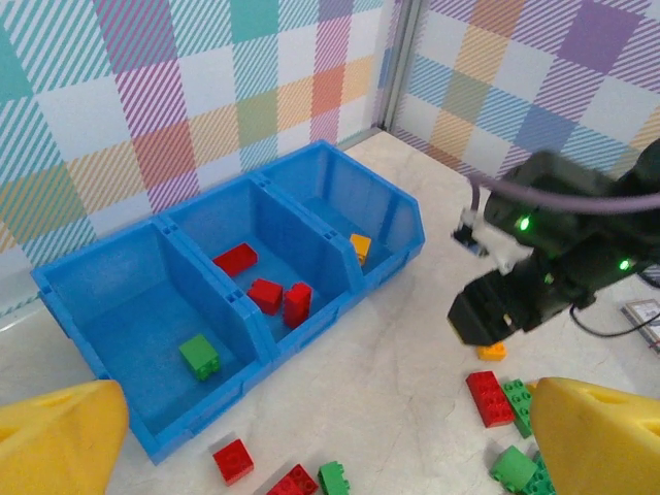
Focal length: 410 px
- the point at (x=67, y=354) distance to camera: 50.3 cm
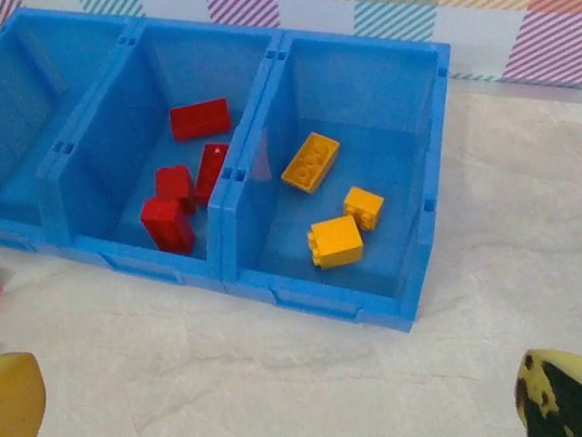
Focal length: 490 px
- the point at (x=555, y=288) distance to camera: 43.5 cm
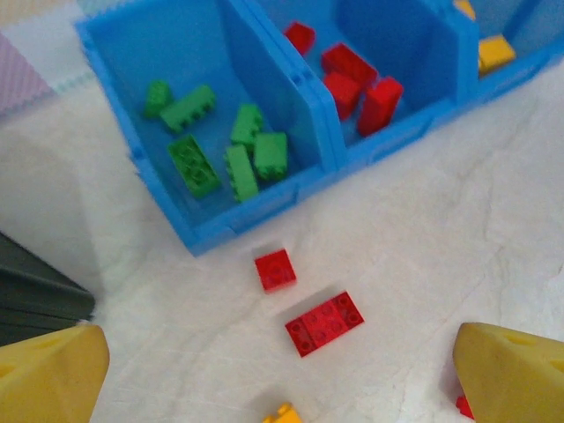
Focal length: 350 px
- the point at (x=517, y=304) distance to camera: 31.8 cm
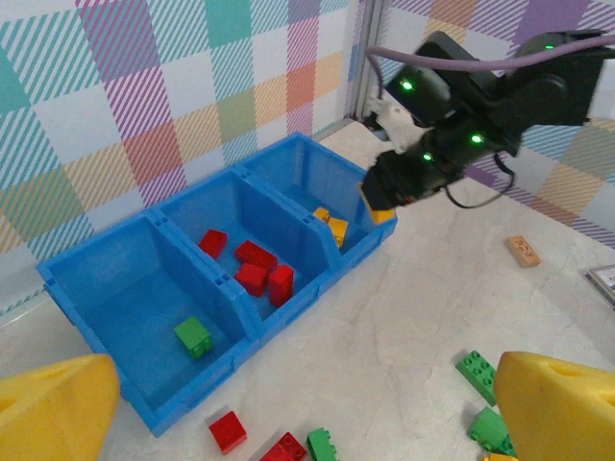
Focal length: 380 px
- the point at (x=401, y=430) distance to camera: 45.3 cm
